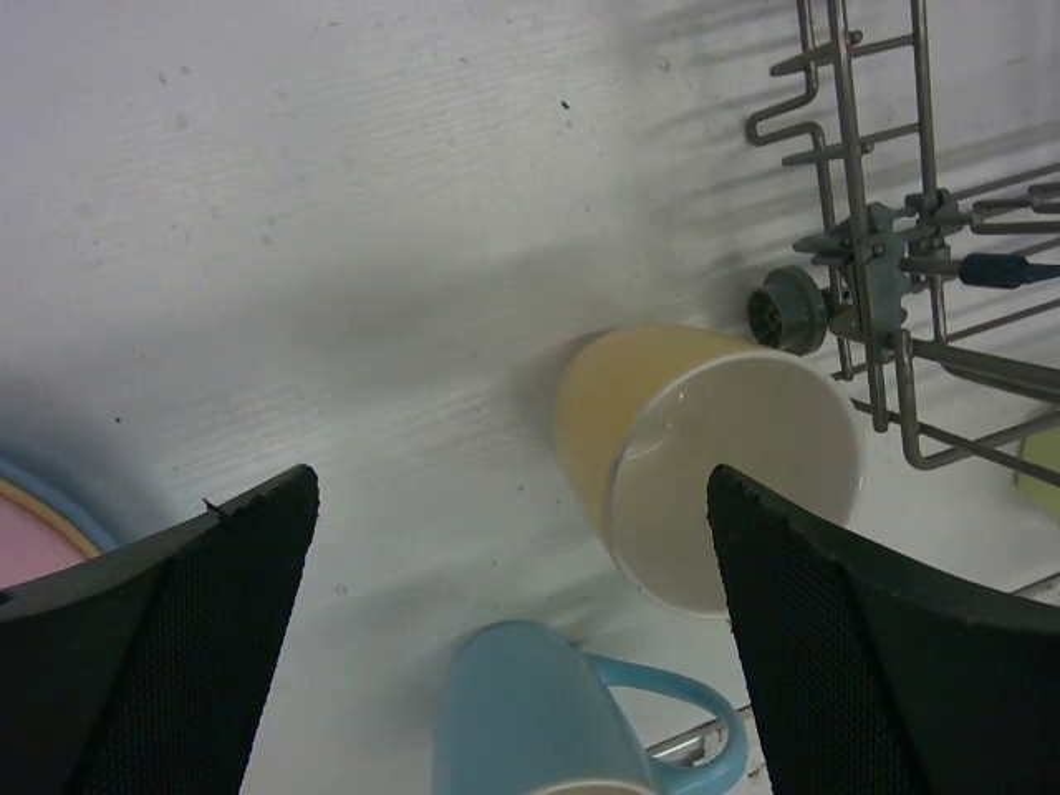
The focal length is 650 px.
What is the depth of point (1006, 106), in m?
0.274
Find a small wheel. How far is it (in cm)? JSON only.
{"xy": [782, 313], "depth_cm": 24.3}
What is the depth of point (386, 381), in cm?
25.2
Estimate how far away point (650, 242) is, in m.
0.259
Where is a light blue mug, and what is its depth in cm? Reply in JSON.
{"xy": [547, 729], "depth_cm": 22.1}
